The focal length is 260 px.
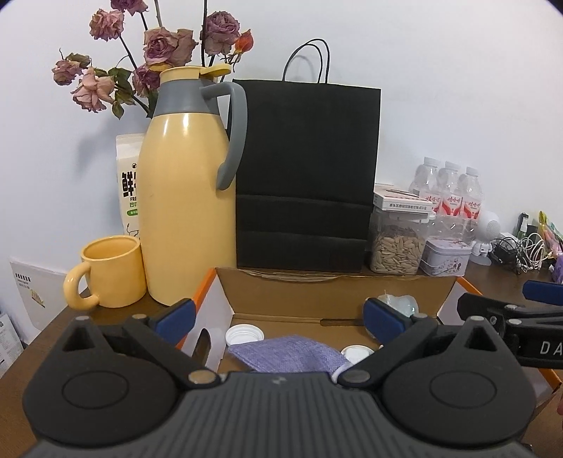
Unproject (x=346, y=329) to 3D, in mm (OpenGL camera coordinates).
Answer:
(84, -119, -312)

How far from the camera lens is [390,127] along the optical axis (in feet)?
1.630

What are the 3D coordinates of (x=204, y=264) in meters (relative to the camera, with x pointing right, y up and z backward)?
(-0.095, -0.036, -0.324)

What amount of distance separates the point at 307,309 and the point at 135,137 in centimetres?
38.0

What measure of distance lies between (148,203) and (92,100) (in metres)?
0.198

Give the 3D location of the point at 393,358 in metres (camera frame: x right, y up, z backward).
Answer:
(0.034, -0.036, -0.067)

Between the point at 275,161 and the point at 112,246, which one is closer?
the point at 112,246

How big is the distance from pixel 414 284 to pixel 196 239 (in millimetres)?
282

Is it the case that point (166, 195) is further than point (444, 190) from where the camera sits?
No

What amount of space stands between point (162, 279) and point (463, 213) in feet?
2.017

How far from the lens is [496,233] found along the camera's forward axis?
0.495 meters

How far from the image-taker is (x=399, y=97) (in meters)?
0.473

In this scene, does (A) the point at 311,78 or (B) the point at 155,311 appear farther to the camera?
(A) the point at 311,78

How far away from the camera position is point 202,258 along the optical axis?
1.050 ft

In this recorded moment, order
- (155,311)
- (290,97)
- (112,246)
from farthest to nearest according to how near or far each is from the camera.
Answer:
1. (290,97)
2. (112,246)
3. (155,311)

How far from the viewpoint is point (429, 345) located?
79mm

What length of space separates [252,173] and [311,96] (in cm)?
16.6

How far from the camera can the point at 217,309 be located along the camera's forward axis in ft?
0.906

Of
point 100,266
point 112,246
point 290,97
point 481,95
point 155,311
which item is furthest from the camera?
point 481,95

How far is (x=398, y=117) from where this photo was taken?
48.8 centimetres

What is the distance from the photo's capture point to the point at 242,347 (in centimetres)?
23.0

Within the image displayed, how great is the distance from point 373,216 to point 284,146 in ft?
0.664

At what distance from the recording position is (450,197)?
1.614 feet
